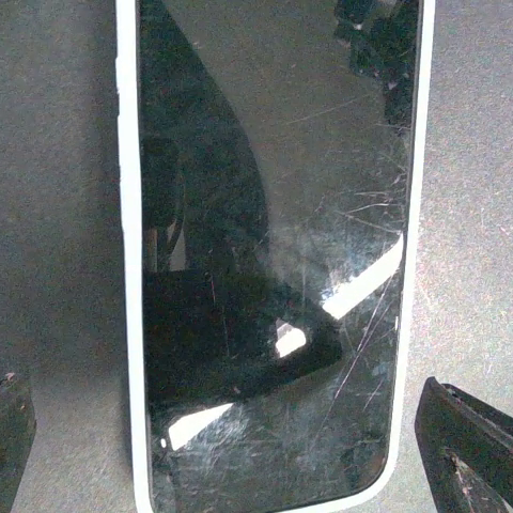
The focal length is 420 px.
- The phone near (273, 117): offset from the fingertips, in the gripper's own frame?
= 10 mm to the right, 59 mm up, 28 mm forward
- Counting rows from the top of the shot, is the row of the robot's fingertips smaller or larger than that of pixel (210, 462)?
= smaller
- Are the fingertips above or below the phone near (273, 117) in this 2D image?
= below
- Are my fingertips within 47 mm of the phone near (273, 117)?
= no
